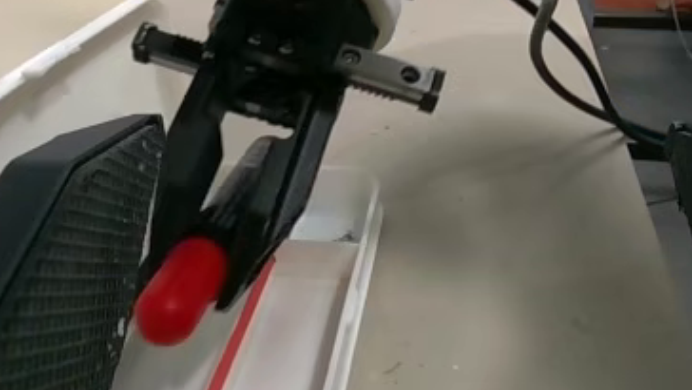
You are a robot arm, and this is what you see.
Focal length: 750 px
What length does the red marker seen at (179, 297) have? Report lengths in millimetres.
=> About 33 mm, I think.
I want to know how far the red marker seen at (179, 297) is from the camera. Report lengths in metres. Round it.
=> Its depth is about 0.21 m.
